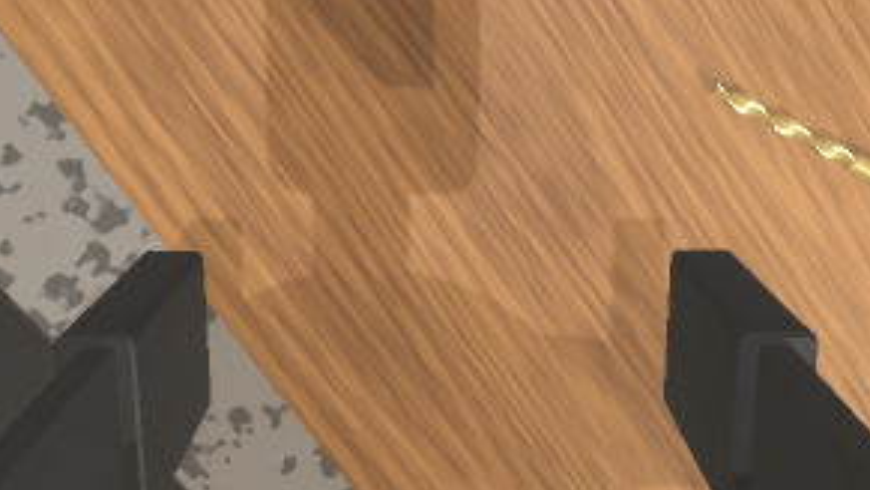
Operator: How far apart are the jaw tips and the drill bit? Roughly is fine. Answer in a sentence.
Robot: The fingertips are 93 mm from the drill bit.
